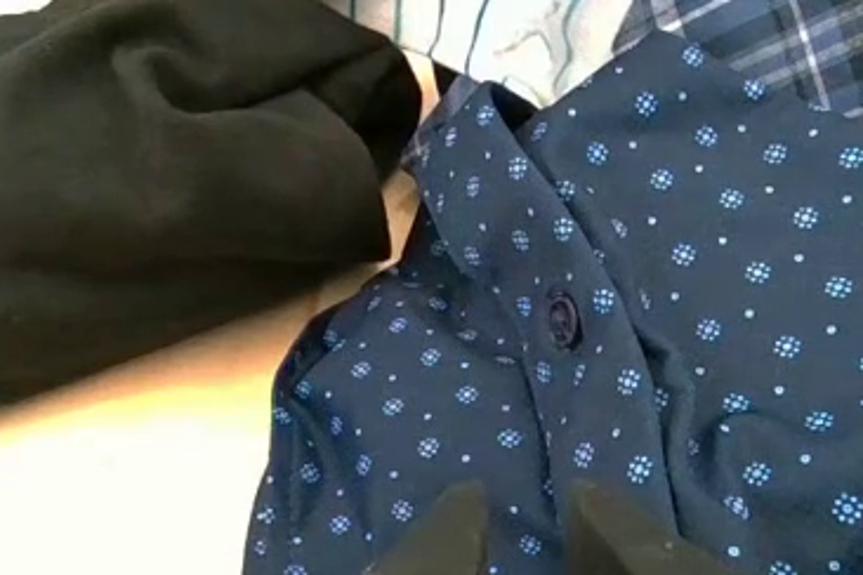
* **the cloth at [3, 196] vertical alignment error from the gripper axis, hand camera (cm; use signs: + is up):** 3
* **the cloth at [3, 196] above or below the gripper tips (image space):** above
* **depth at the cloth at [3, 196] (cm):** 19
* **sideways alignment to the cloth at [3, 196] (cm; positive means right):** -12
